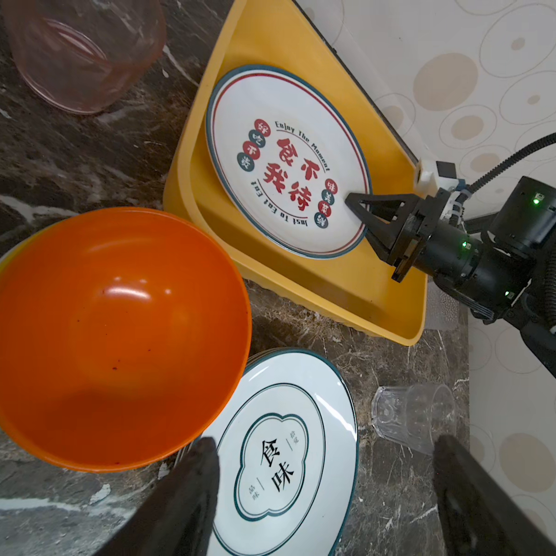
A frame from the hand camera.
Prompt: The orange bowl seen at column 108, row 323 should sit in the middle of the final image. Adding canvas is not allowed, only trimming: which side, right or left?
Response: right

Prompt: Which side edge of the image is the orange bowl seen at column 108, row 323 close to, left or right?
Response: left

